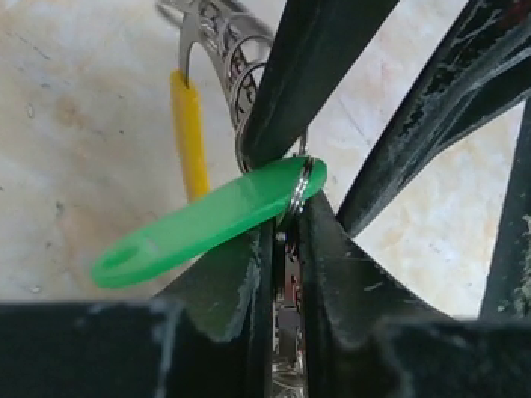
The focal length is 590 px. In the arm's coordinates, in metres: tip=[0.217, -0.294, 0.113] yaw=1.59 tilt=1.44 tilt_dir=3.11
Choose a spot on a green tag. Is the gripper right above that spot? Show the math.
Green tag: pixel (257, 196)
Where the gripper would land: (290, 201)
Error right in the image: about -0.017 m
Error up in the image: about -0.013 m
Image right, in the arm's axes = (cos(yaw), sin(yaw)) = (cos(1.59), sin(1.59)) = (-0.019, 1.000)
Image up, in the arm's axes = (-sin(yaw), cos(yaw)) = (-1.000, -0.019)
Move = error right * image right + error up * image up = -0.017 * (-0.019, 1.000) + (-0.013) * (-1.000, -0.019) = (0.013, -0.017) m
Goal = tip + move = (0.217, -0.294) + (0.013, -0.017) = (0.230, -0.311) m
Distance to move = sqrt(0.013^2 + (-0.017)^2) = 0.021 m
Lined up (within 0.02 m)? 0.021 >= 0.02, so no
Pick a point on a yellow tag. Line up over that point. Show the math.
Yellow tag: pixel (186, 113)
Where the gripper would land: (290, 201)
Error right in the image: about -0.022 m
Error up in the image: about 0.047 m
Image right, in the arm's axes = (cos(yaw), sin(yaw)) = (cos(1.59), sin(1.59)) = (-0.019, 1.000)
Image up, in the arm's axes = (-sin(yaw), cos(yaw)) = (-1.000, -0.019)
Move = error right * image right + error up * image up = -0.022 * (-0.019, 1.000) + 0.047 * (-1.000, -0.019) = (-0.047, -0.023) m
Goal = tip + move = (0.217, -0.294) + (-0.047, -0.023) = (0.170, -0.317) m
Distance to move = sqrt((-0.047)^2 + (-0.023)^2) = 0.052 m
Already lined up (within 0.02 m)? 0.052 >= 0.02, so no
